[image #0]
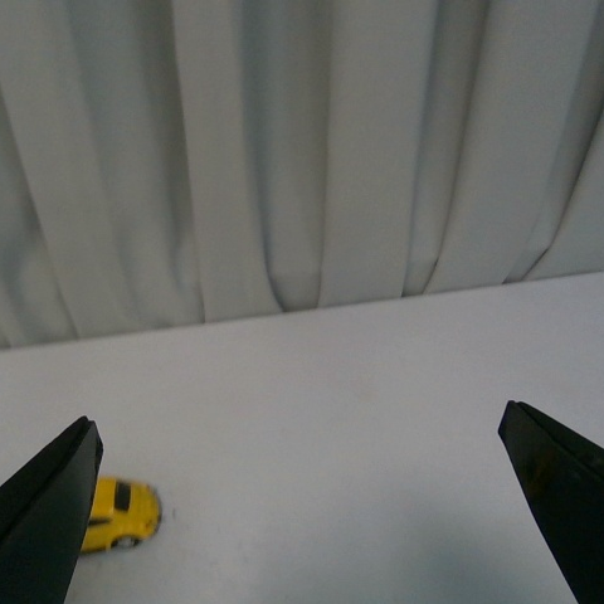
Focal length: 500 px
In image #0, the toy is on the left.
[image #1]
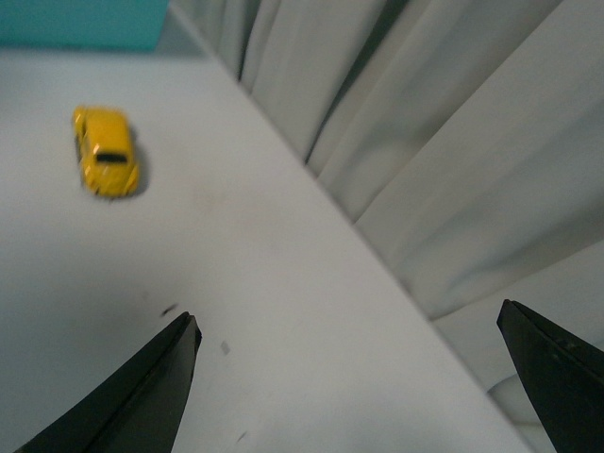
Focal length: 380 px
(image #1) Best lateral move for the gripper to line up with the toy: left.
